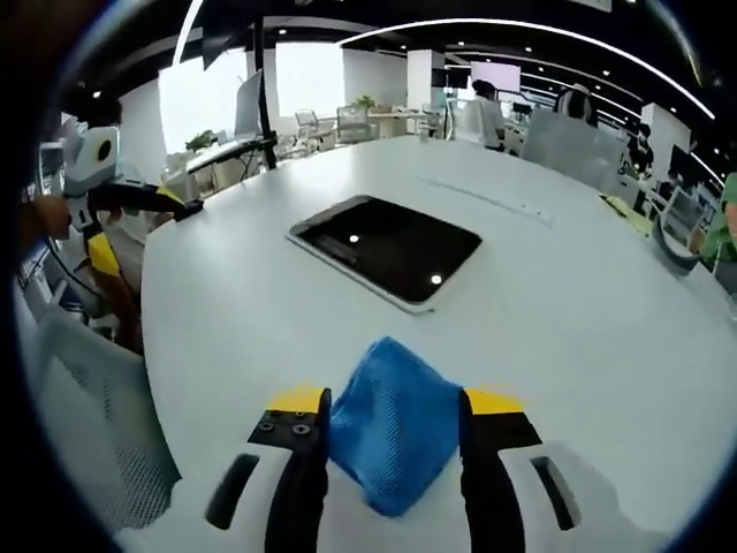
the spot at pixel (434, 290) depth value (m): 0.24
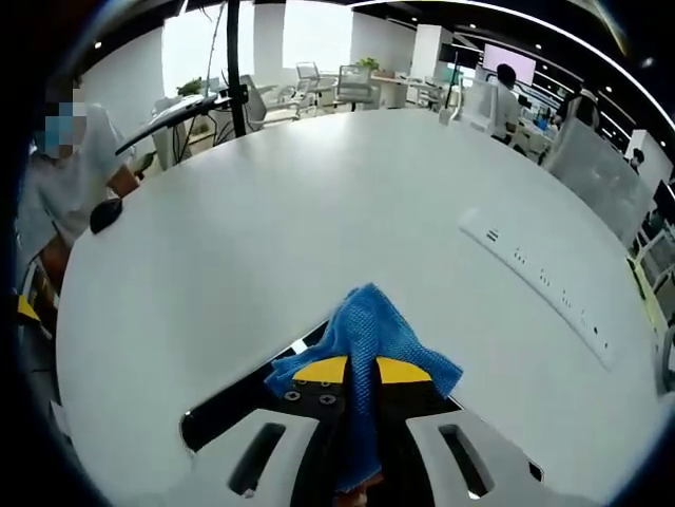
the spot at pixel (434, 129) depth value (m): 0.51
